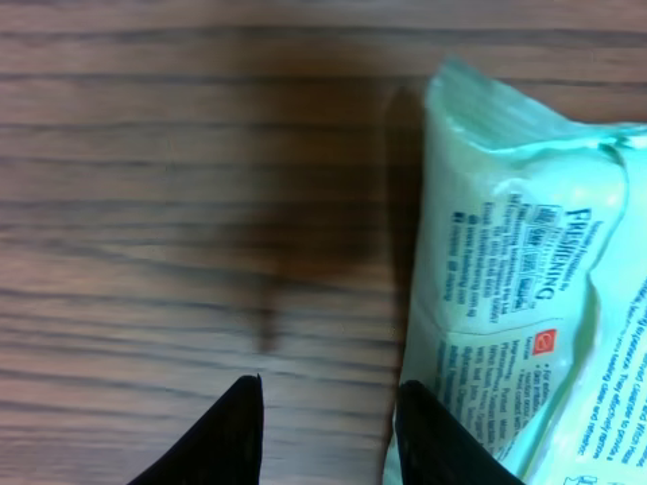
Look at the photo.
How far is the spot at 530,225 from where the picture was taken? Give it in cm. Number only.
8.8
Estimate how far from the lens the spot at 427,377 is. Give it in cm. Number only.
10.3
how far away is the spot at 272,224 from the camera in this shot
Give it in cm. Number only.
9.8
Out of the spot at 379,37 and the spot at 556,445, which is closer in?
spot at 379,37
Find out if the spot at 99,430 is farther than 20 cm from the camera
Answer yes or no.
no
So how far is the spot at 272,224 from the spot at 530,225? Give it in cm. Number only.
5.4
